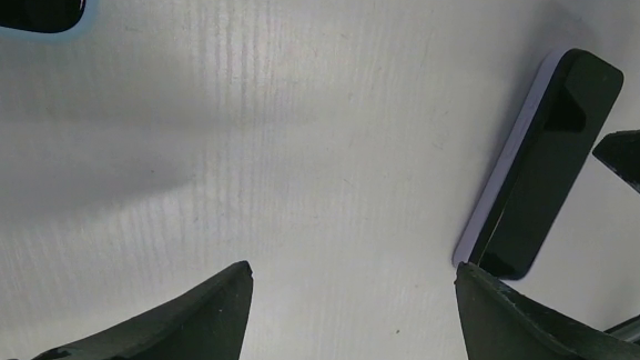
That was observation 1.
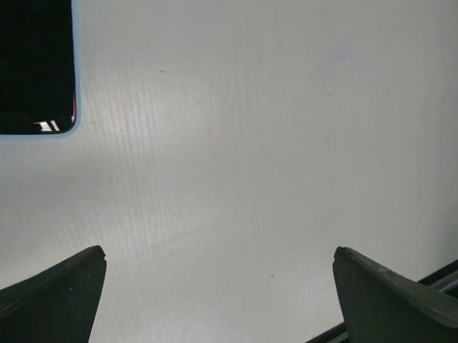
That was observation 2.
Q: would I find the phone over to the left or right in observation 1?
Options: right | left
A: right
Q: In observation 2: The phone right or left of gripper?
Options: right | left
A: left
